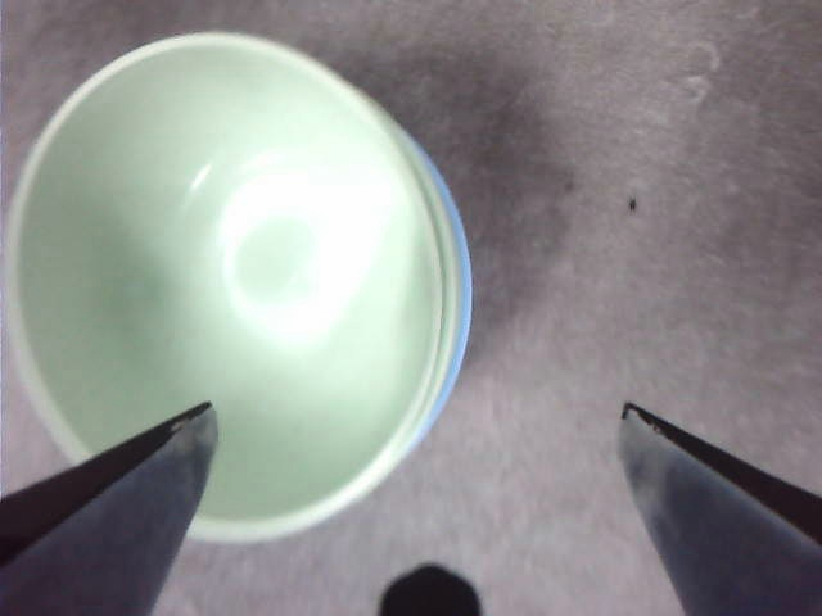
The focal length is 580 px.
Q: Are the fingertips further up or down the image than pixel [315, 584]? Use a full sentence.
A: The fingertips are further up in the image.
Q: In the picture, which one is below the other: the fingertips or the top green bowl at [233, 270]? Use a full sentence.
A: In the picture, the fingertips are below the top green bowl at [233, 270].
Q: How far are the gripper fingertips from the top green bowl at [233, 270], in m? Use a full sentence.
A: The gap between the jaw tips and the top green bowl at [233, 270] is about 0.133 m.
